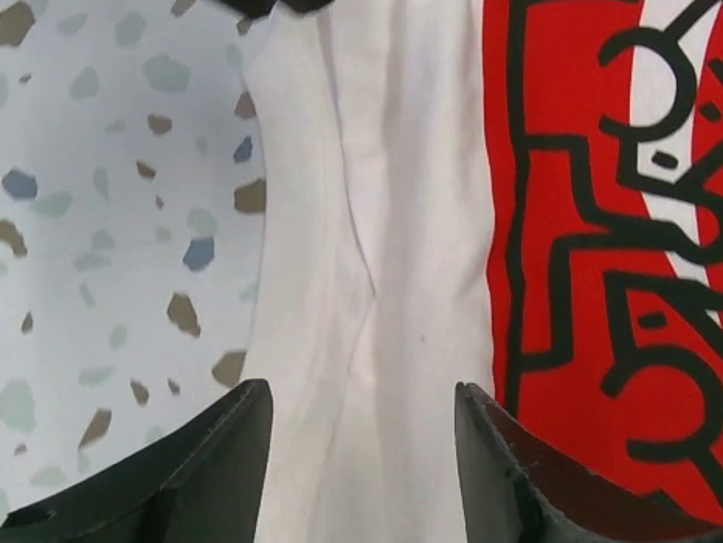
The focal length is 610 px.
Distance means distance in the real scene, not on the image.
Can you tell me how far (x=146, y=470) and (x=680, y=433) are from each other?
0.567ft

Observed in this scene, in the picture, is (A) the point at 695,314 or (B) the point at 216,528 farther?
(A) the point at 695,314

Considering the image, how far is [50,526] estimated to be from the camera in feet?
0.220

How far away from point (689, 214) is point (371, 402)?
0.455 feet

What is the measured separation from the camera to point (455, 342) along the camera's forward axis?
19.7cm

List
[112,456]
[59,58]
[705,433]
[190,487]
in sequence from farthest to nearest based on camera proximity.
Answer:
[59,58] → [112,456] → [705,433] → [190,487]

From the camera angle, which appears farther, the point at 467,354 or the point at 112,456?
the point at 112,456

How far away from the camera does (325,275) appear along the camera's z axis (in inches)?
9.80

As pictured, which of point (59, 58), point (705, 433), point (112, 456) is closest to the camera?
point (705, 433)

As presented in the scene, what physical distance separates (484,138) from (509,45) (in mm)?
39

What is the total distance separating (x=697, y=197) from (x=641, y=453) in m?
0.094

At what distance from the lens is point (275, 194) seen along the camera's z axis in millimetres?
254

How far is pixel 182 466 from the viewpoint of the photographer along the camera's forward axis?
0.304 feet

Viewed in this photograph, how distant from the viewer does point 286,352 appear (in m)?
0.246

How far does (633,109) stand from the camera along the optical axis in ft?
0.733

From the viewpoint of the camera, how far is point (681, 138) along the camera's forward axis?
0.219 metres

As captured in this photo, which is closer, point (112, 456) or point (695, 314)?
point (695, 314)

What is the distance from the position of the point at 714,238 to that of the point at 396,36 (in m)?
0.152

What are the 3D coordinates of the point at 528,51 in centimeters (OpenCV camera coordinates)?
(6.4, -8.3, 22.9)

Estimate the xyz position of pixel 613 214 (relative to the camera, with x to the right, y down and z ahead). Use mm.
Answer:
(92, -21, 216)

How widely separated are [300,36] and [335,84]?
0.027 meters

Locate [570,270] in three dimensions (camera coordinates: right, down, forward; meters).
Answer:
(0.075, 0.000, 0.214)

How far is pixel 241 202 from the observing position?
25.6 centimetres
